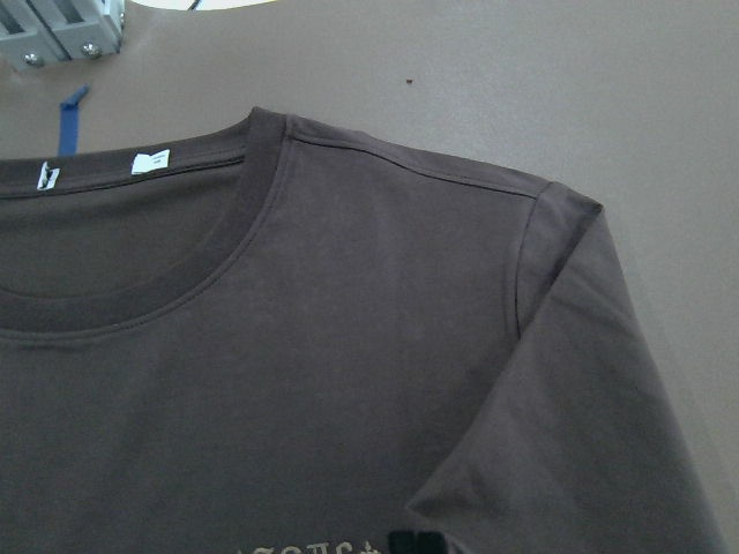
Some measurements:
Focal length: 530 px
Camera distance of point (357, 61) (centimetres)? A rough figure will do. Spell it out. thirty centimetres
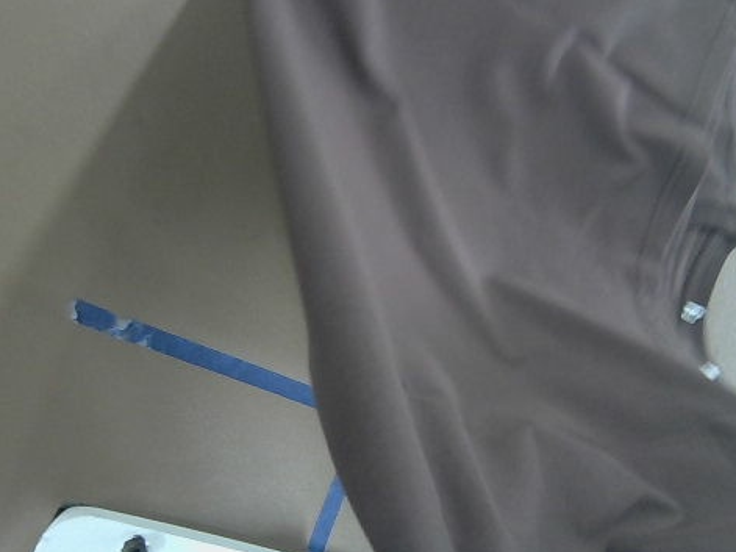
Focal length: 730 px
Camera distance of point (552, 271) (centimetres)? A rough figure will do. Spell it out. forty-one centimetres
